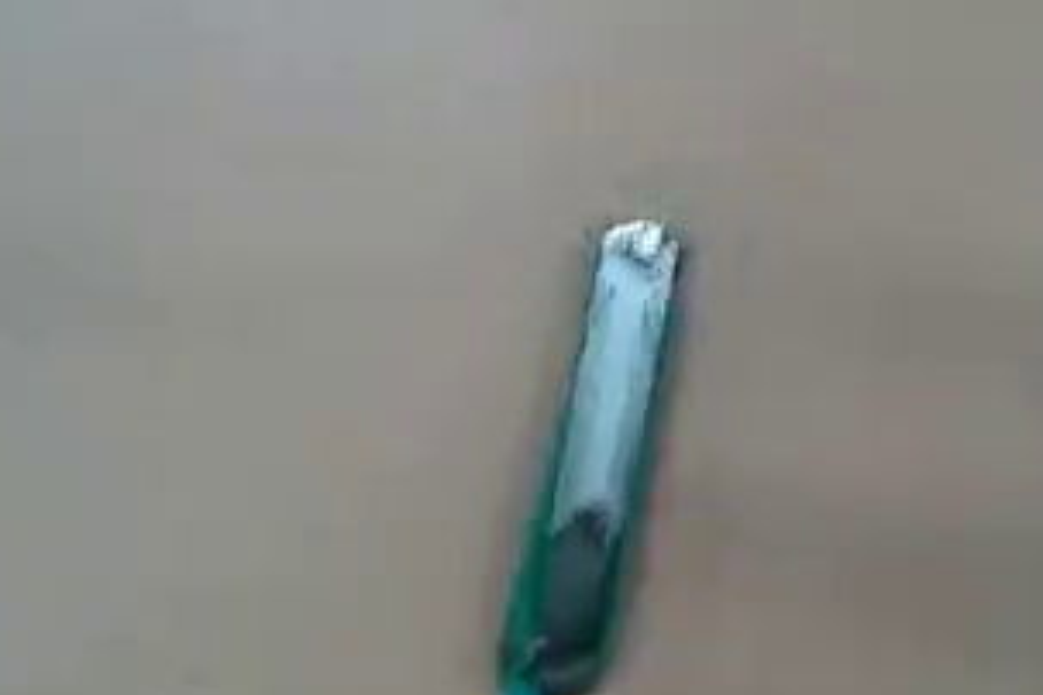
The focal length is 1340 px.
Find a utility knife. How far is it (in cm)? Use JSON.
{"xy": [586, 473], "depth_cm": 43.8}
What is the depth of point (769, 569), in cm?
44.6
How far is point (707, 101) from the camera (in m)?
0.426
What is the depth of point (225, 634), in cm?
45.2
